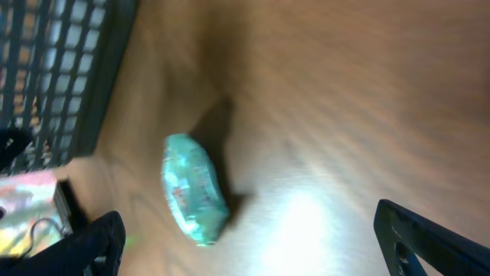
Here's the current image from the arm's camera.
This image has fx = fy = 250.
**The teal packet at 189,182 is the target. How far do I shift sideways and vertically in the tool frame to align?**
Left 5.2 centimetres / down 6.8 centimetres.

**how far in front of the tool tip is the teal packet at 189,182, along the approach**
12.6 centimetres.

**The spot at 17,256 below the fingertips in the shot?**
Yes.

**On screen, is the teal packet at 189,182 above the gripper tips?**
Yes.

